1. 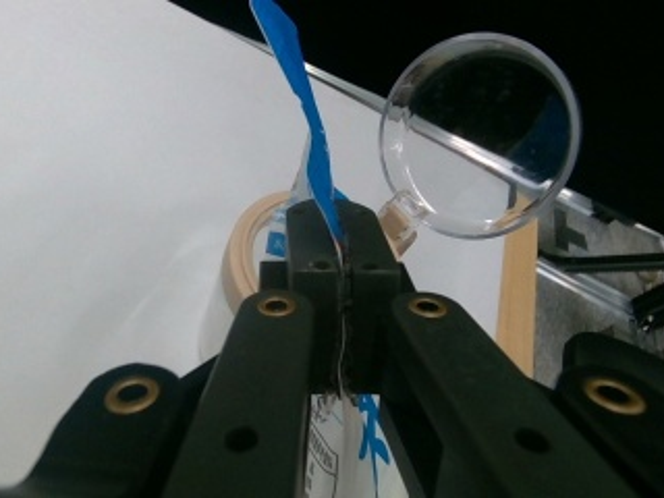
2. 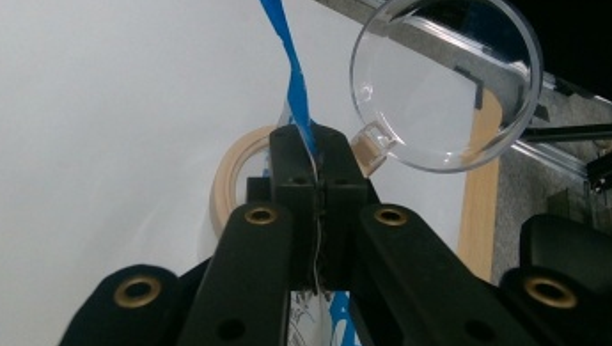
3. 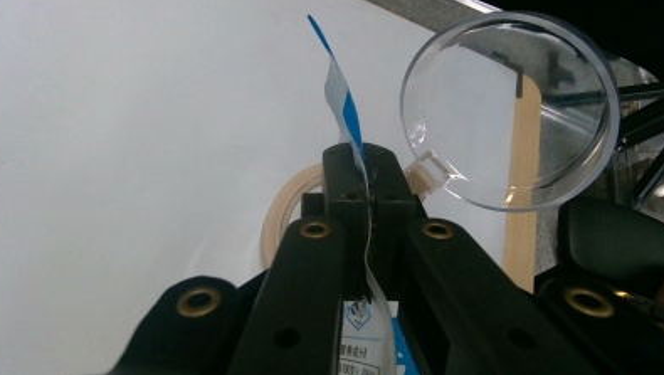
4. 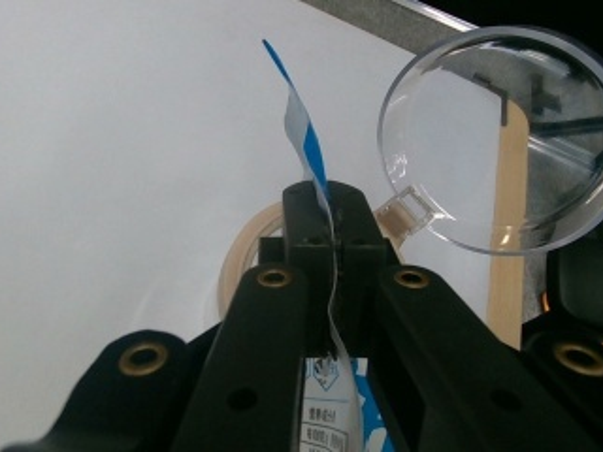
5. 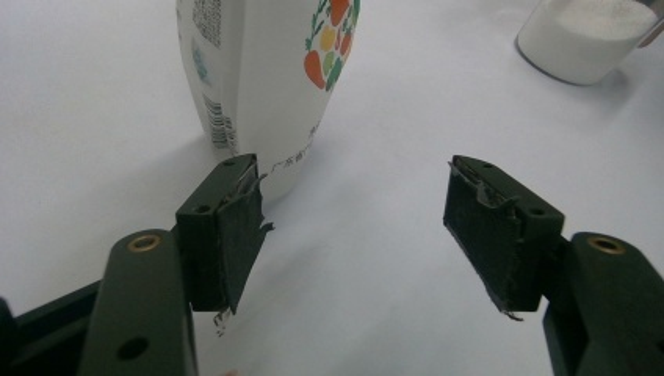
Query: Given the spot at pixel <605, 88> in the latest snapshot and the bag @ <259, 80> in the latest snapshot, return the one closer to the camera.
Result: the bag @ <259, 80> in the latest snapshot
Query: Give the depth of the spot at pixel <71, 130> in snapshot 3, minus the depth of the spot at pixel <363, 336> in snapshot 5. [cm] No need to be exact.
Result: 11 cm
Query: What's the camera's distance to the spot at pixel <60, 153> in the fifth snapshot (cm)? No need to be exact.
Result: 15 cm
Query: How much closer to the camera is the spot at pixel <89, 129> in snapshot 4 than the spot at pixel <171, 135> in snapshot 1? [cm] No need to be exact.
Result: 7 cm
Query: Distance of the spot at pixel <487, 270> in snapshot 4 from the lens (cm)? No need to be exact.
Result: 31 cm
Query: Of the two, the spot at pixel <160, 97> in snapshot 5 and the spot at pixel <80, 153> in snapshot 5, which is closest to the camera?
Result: the spot at pixel <80, 153> in snapshot 5
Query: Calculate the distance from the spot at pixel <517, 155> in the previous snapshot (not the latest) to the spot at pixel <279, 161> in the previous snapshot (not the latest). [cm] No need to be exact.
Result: 23 cm
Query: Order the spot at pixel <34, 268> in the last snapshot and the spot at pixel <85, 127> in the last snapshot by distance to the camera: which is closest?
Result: the spot at pixel <34, 268> in the last snapshot
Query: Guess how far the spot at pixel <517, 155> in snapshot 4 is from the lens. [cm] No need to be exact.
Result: 37 cm
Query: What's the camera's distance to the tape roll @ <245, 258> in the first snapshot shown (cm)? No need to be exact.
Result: 18 cm
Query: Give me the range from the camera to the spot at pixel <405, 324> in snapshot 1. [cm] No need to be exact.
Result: 7 cm
